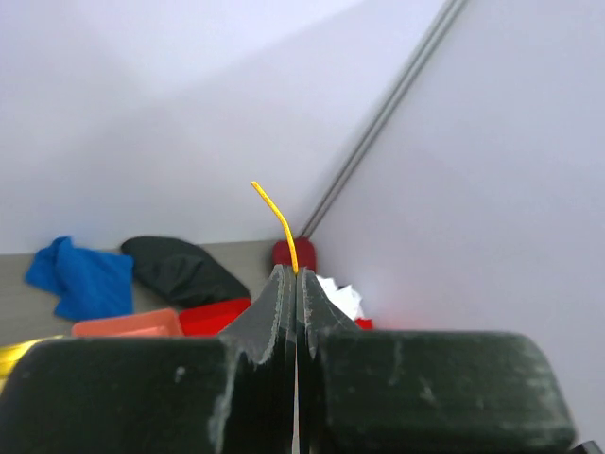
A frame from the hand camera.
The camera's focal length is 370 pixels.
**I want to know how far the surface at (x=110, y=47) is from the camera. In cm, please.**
56.2 cm

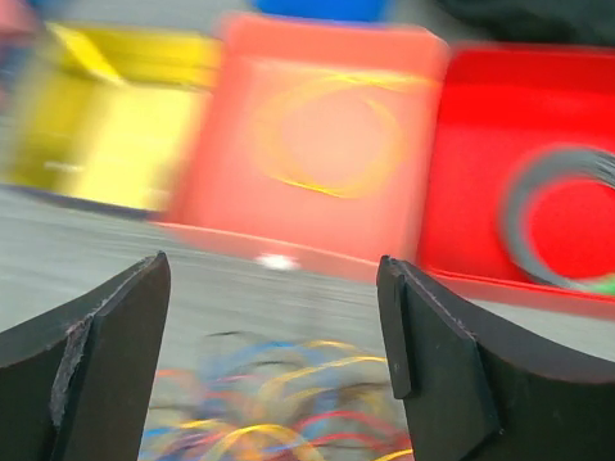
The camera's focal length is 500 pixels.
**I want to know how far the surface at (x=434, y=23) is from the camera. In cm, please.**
46.8 cm

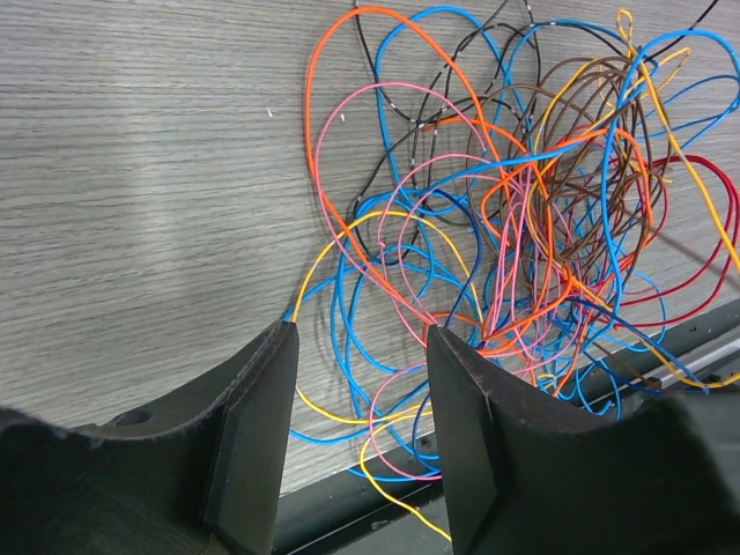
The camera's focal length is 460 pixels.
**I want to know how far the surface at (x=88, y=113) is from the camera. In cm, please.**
15.9 cm

